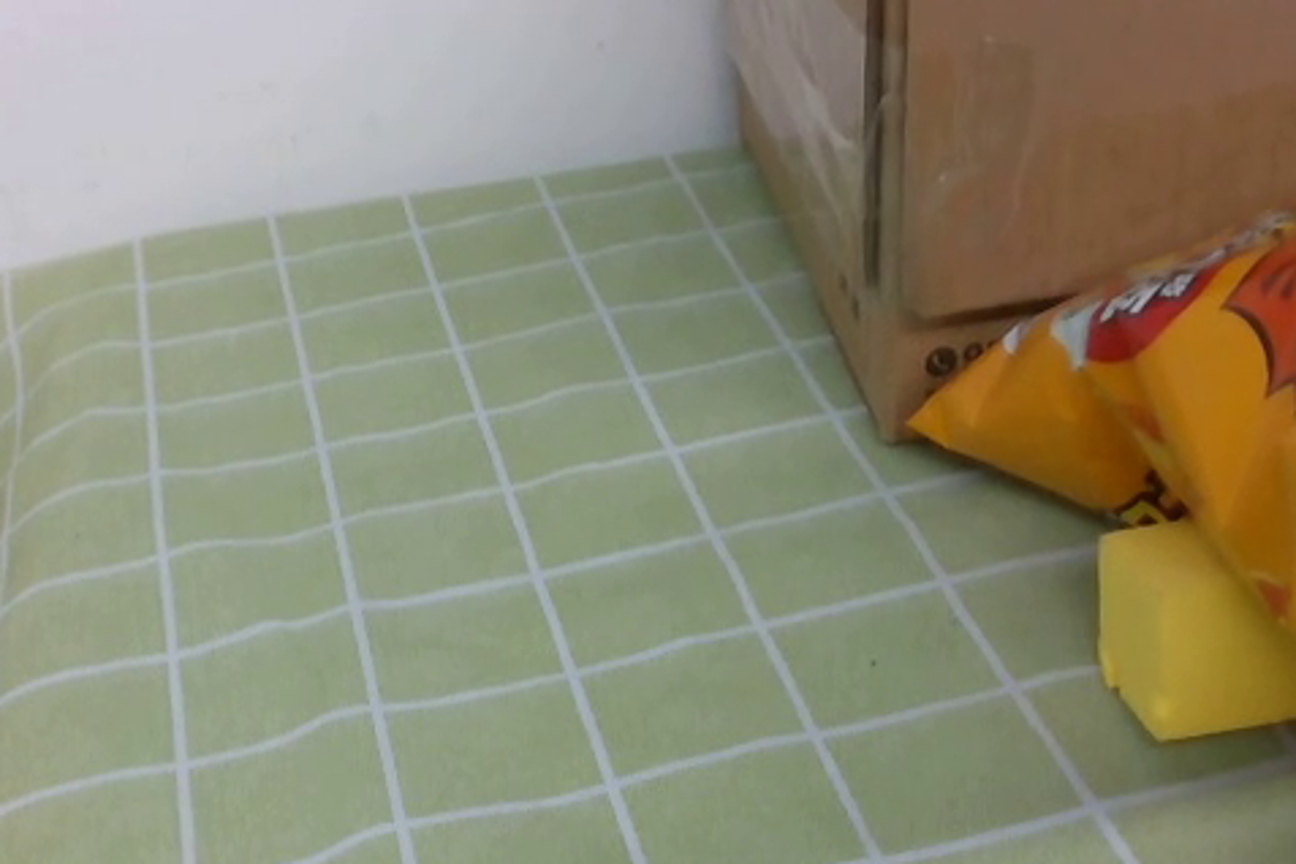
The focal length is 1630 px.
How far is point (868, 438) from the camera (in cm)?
47.0
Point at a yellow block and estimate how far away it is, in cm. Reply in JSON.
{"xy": [1202, 631], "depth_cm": 35.0}
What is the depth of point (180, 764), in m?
0.398
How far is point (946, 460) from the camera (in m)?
0.458
